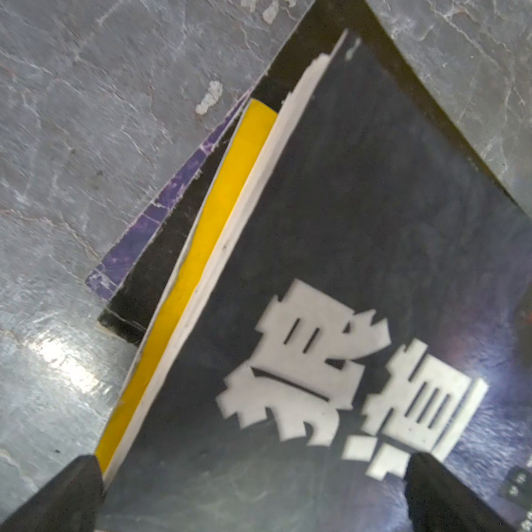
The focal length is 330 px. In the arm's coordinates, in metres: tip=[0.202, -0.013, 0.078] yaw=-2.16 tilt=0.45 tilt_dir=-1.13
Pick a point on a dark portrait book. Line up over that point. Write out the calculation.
Dark portrait book: at (392, 324)
Going straight down, the gripper lands at: (235, 456)
Error right in the picture ≈ 0.050 m
Error up in the picture ≈ 0.038 m
Picture right, in the arm's axes = (cos(yaw), sin(yaw)) = (cos(-2.16), sin(-2.16)) = (-0.556, -0.831)
Picture up, in the arm's axes = (-sin(yaw), cos(yaw)) = (0.831, -0.556)
Move = error right × picture right + error up × picture up = 0.050 × (-0.556, -0.831) + 0.038 × (0.831, -0.556) = (0.004, -0.063) m
Target = tip + move = (0.202, -0.013) + (0.004, -0.063) = (0.206, -0.076) m
Length of the move = √(0.004² + (-0.063)²) = 0.063 m
Already lined up (within 0.02 m)? 0.063 ≥ 0.02, so no
